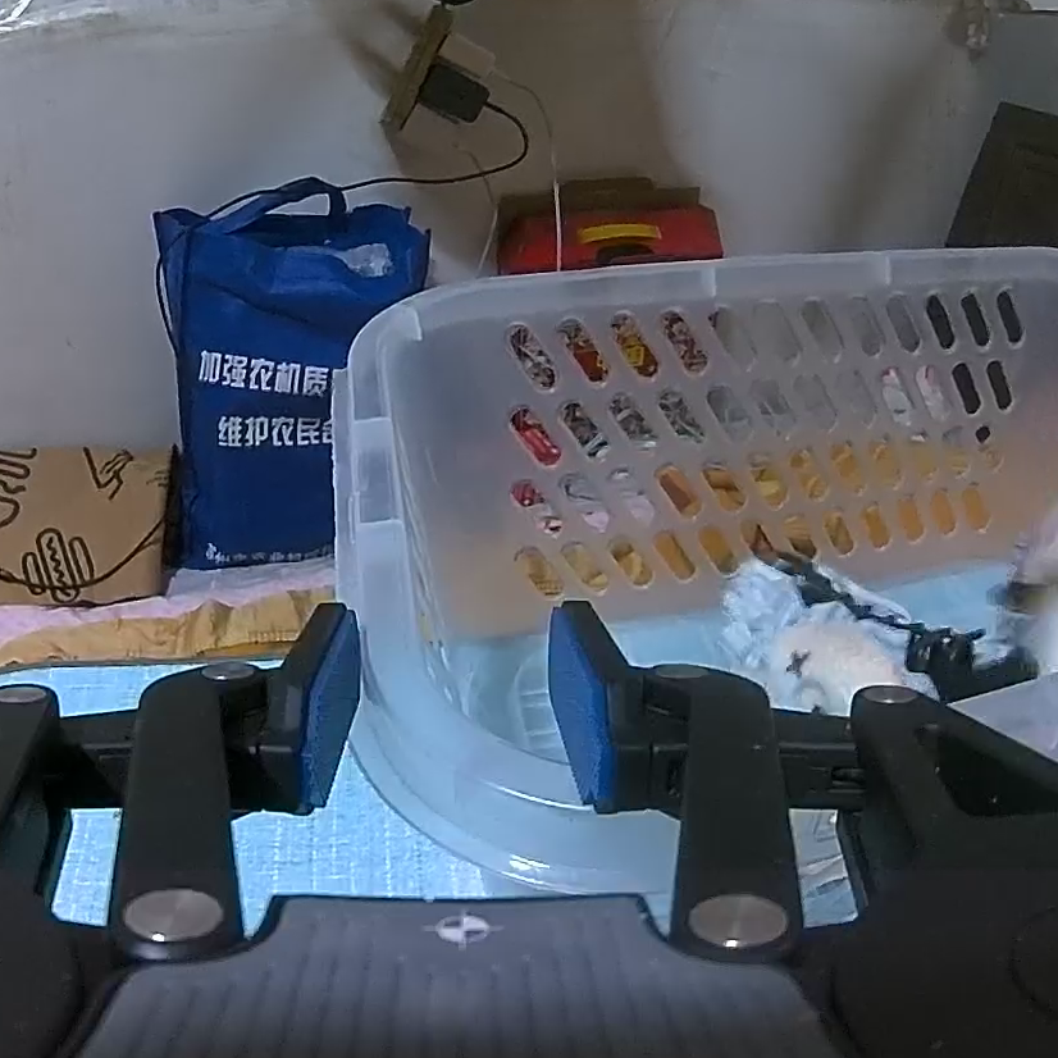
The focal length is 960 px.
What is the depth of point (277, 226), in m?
0.90
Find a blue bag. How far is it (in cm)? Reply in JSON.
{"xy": [264, 296], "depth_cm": 85.3}
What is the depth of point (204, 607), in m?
0.76
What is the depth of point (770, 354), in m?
0.28
